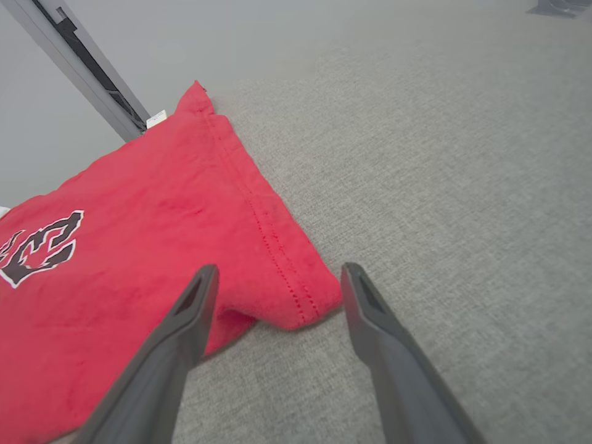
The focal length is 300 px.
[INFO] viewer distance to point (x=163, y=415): 59 mm
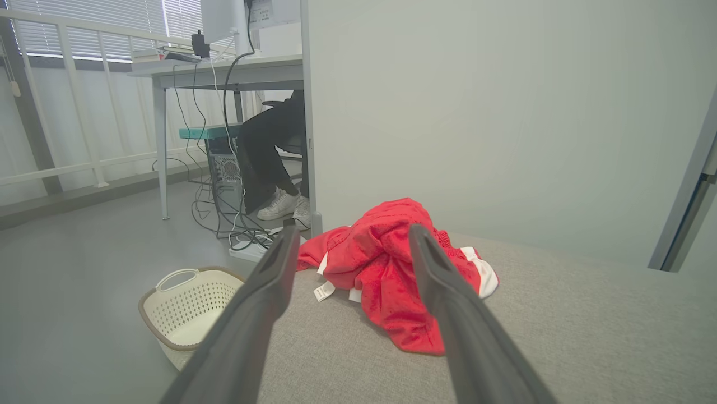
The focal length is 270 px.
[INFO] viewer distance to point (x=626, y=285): 366 mm
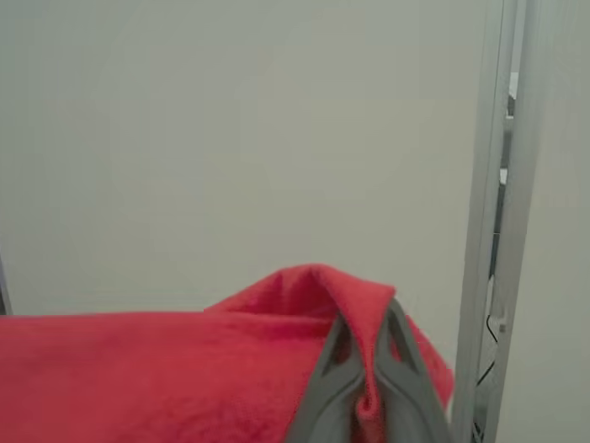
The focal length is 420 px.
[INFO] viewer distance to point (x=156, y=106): 584 mm
